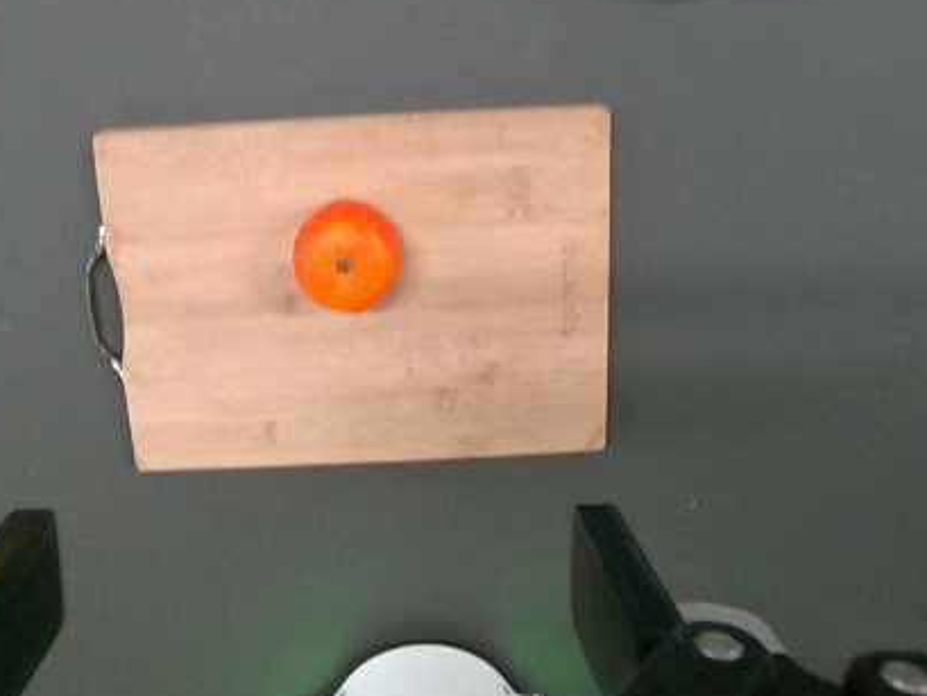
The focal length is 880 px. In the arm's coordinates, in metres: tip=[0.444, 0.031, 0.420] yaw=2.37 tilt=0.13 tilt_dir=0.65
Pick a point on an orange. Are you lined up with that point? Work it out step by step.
Orange: pixel (350, 245)
Going straight down, the gripper lands at: (369, 191)
Offset right in the picture ≈ -0.012 m
Offset up in the picture ≈ -0.024 m
Picture right, in the arm's axes = (cos(yaw), sin(yaw)) = (cos(2.37), sin(2.37)) = (-0.717, 0.697)
Picture up, in the arm's axes = (-sin(yaw), cos(yaw)) = (-0.697, -0.717)
Move = offset right × picture right + offset up × picture up = -0.012 × (-0.717, 0.697) + (-0.024) × (-0.697, -0.717) = (0.025, 0.009) m
Target = tip + move = (0.444, 0.031) + (0.025, 0.009) = (0.469, 0.040) m
Distance to move = √(0.025² + 0.009²) = 0.027 m
Lined up (within 0.02 m)? 0.027 ≥ 0.02, so no
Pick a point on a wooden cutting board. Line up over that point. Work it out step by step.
Wooden cutting board: pixel (481, 359)
Going straight down, the gripper lands at: (369, 191)
Offset right in the picture ≈ 0.073 m
Offset up in the picture ≈ -0.116 m
Picture right, in the arm's axes = (cos(yaw), sin(yaw)) = (cos(2.37), sin(2.37)) = (-0.717, 0.697)
Picture up, in the arm's axes = (-sin(yaw), cos(yaw)) = (-0.697, -0.717)
Move = offset right × picture right + offset up × picture up = 0.073 × (-0.717, 0.697) + (-0.116) × (-0.697, -0.717) = (0.029, 0.134) m
Target = tip + move = (0.444, 0.031) + (0.029, 0.134) = (0.473, 0.165) m
Distance to move = √(0.029² + 0.134²) = 0.137 m
Lined up to begin with (within 0.02 m)? 0.137 ≥ 0.02, so no
